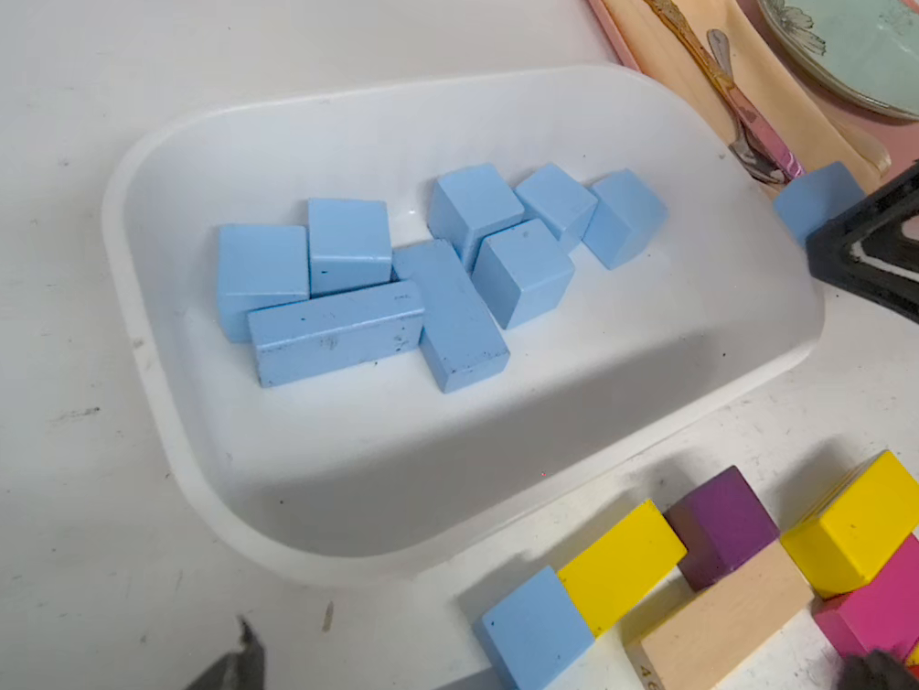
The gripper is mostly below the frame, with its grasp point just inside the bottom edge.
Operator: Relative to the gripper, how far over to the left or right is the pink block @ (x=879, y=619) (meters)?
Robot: Right 0.130 m
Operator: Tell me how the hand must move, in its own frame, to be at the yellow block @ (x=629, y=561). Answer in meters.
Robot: Right 0.030 m, then down 0.086 m, then forward 0.104 m
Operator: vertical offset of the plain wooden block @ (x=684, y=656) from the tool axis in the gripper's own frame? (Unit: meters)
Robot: Down 0.103 m
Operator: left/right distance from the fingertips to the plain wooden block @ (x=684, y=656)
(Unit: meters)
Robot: Right 0.047 m
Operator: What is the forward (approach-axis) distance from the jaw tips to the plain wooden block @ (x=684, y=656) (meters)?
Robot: Roughly 0.080 m
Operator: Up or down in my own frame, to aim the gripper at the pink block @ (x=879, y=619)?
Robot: Down
